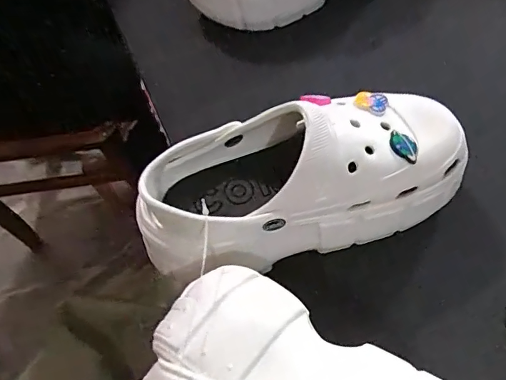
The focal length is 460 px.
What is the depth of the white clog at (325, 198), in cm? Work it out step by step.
Endpoints: (136, 223), (464, 132)
Actual span ≈ 25.2 cm
Apparent span = √((464 − 136)² + (223 − 132)²) = 340 px
Distance = focal length × actual span ÷ apparent span = 460 × 25.2 ÷ 340 = 34.1 cm
